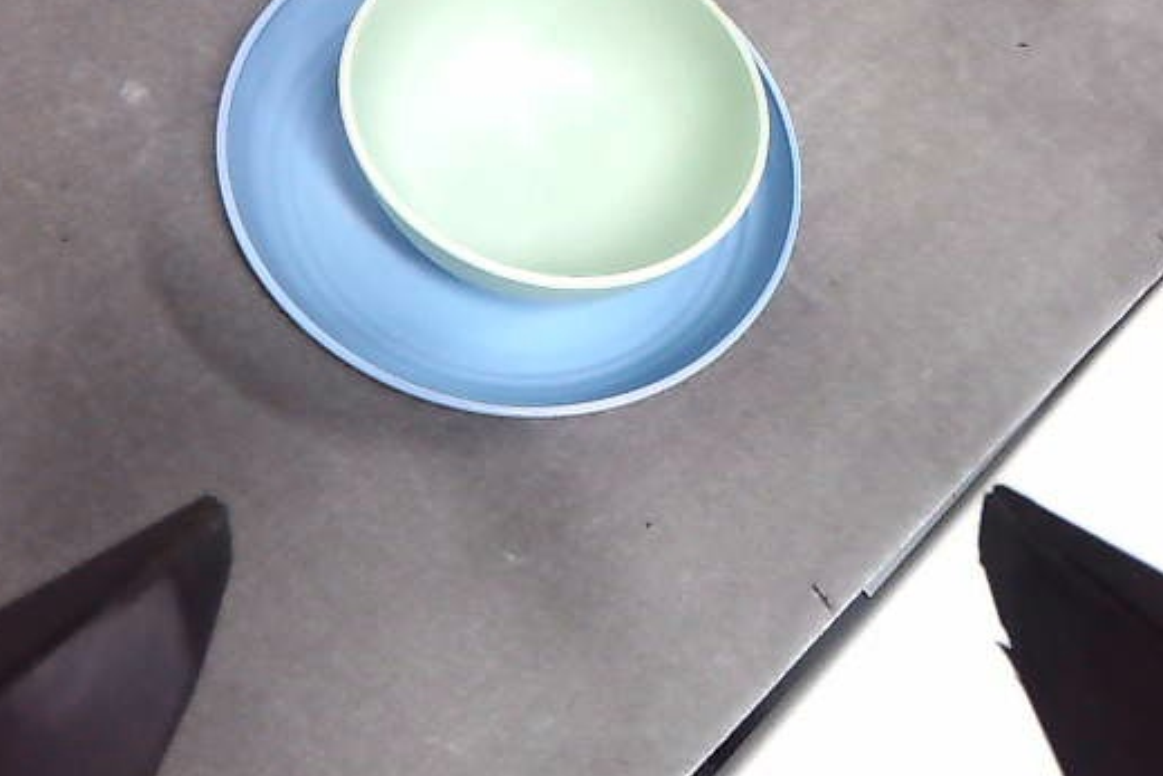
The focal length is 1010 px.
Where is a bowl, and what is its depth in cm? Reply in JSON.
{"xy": [555, 101], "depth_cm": 38.5}
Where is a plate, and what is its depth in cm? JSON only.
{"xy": [455, 343], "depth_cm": 33.7}
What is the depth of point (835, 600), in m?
0.327
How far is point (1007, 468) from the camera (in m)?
0.360
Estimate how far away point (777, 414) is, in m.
0.352
